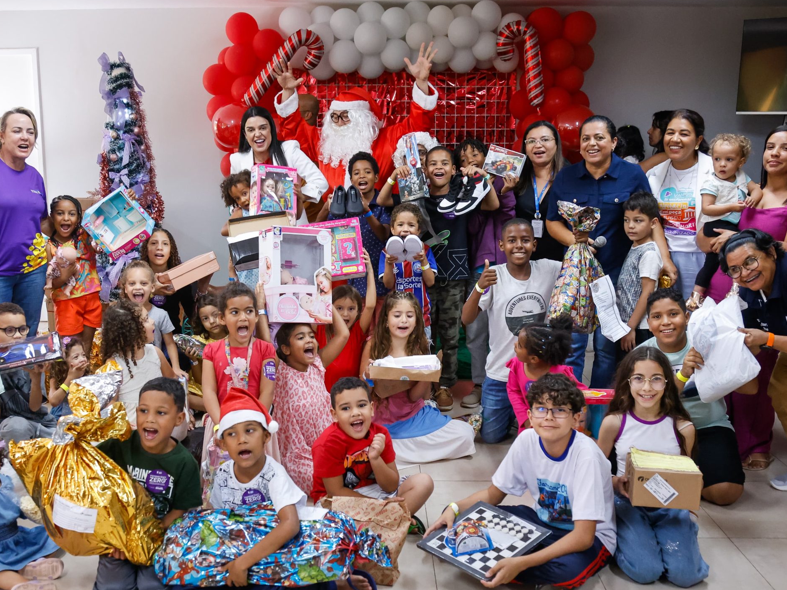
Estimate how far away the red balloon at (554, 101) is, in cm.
613.7
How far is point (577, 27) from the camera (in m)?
6.156
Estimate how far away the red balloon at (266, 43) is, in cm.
606.6
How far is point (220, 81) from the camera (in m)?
6.332
